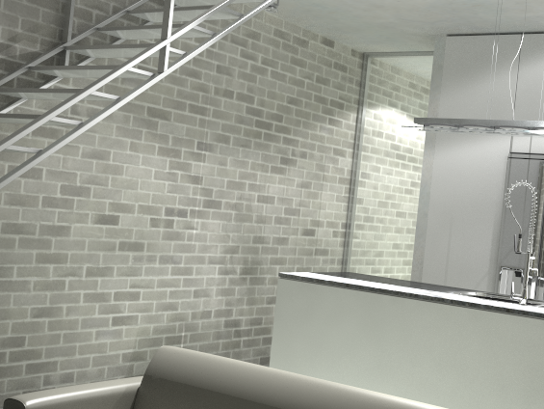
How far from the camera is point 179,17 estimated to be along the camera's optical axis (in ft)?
18.9

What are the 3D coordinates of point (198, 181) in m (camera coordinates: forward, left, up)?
(6.61, 0.56, 0.17)

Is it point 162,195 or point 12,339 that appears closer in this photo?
point 12,339

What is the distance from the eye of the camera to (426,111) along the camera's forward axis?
791 centimetres

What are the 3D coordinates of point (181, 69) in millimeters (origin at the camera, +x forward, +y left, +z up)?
(6359, 661, 987)

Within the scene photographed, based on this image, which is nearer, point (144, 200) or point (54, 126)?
point (54, 126)

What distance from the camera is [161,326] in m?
6.40

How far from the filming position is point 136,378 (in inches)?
159

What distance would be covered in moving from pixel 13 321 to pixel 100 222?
2.90ft

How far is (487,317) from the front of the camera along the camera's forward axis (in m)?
4.76

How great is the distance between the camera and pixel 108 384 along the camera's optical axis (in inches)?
153

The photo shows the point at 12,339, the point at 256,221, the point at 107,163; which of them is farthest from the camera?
the point at 256,221

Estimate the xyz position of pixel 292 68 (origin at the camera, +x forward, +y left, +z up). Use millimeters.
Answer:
(7443, -179, 1184)

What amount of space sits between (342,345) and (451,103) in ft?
8.72

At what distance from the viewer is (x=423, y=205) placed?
714 cm

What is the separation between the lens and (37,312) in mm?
5503

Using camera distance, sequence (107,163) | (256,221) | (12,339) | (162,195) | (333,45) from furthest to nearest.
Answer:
(333,45) > (256,221) > (162,195) > (107,163) > (12,339)

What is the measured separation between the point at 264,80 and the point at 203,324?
2065 millimetres

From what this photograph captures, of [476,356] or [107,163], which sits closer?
[476,356]

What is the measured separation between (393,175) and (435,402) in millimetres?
3476

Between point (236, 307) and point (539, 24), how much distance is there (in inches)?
130

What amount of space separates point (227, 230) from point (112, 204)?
1.25 meters

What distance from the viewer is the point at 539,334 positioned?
457 centimetres
